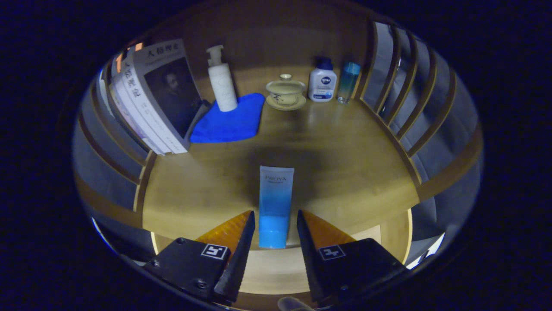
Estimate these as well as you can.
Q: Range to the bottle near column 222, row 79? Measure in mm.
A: 215mm
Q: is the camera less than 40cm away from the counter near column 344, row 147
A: yes
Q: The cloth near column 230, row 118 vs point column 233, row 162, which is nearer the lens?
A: point column 233, row 162
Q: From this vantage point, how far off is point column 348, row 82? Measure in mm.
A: 261mm
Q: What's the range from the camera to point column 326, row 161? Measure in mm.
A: 214mm
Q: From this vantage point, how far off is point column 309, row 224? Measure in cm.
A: 11.0cm
